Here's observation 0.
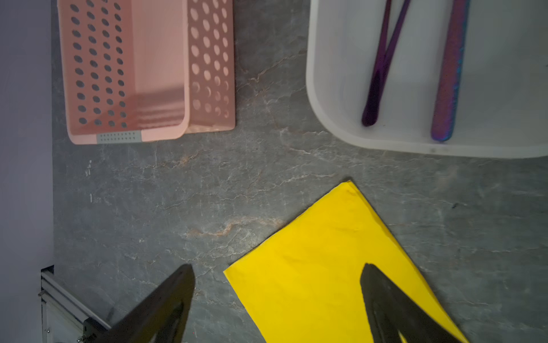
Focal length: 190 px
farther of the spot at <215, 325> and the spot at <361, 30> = spot at <215, 325>
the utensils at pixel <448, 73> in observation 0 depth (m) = 0.149
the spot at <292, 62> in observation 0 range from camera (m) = 0.210
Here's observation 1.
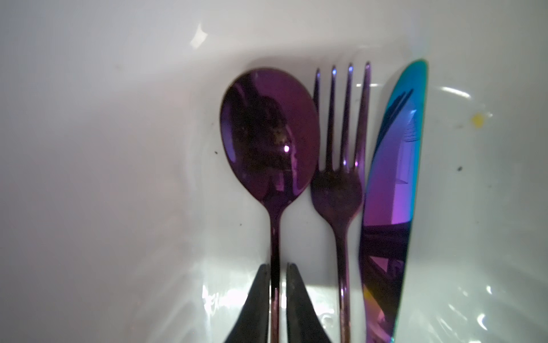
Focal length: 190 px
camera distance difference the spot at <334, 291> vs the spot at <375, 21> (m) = 0.021
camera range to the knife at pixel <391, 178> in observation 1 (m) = 0.077
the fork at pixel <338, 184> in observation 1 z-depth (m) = 0.086
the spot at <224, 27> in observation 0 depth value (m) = 0.211
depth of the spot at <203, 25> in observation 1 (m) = 0.076
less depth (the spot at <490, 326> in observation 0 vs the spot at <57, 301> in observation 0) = spot at <490, 326> in observation 0
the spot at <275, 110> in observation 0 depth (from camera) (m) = 0.222
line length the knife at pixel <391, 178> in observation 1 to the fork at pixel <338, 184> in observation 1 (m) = 0.021
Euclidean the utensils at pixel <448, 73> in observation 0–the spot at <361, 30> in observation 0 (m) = 0.082
